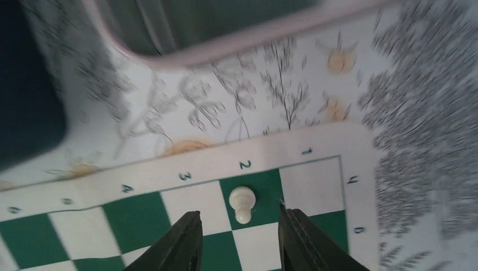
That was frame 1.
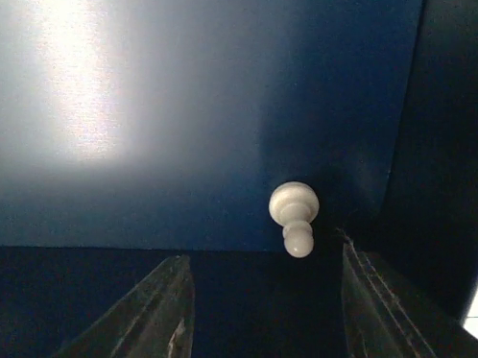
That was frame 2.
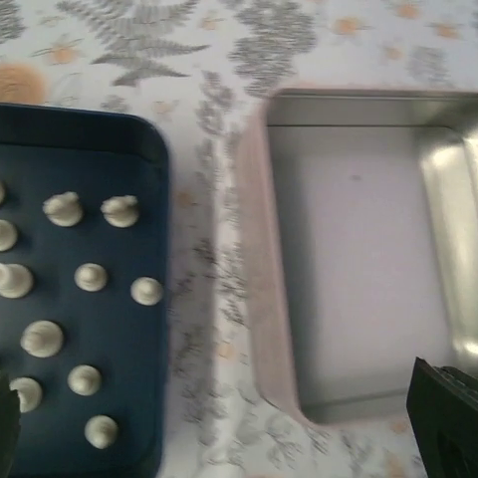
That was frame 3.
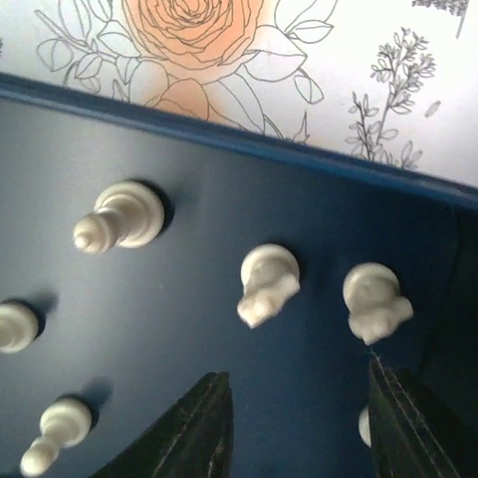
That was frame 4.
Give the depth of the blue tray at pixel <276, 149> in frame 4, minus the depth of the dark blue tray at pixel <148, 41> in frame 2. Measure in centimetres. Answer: -3.9 cm.
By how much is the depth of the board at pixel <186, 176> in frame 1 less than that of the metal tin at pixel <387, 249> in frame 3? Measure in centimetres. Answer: 14.7 cm.
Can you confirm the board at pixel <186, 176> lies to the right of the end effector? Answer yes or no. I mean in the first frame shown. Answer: No.
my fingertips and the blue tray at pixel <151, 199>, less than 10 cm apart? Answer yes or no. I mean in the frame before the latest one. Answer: No.
